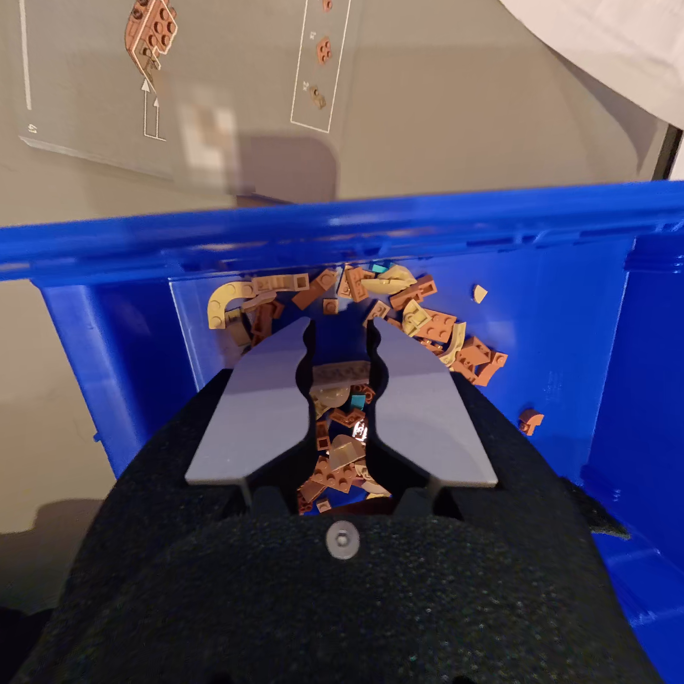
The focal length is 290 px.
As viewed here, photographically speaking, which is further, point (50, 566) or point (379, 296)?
point (50, 566)

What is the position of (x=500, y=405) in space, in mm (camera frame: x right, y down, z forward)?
(105, 42, 190)

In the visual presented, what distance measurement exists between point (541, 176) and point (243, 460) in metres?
0.194

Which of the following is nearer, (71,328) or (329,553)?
(329,553)

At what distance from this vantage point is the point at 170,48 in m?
0.115

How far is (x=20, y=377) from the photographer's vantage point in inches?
5.73

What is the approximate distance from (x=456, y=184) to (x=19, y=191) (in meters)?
0.200

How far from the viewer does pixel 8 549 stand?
0.173 meters

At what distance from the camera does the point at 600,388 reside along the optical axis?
19.8 cm

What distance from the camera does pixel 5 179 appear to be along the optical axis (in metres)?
0.122

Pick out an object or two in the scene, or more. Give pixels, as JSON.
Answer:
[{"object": "booklet", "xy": [222, 74]}]

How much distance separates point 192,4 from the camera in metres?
0.112

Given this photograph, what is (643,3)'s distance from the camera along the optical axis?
12.2 centimetres

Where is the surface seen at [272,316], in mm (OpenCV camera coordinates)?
(-35, -13, 145)

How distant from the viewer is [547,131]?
147mm

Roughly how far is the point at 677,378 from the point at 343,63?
23.6 cm

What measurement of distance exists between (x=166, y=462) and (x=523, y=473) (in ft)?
0.266

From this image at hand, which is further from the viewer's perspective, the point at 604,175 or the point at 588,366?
the point at 588,366
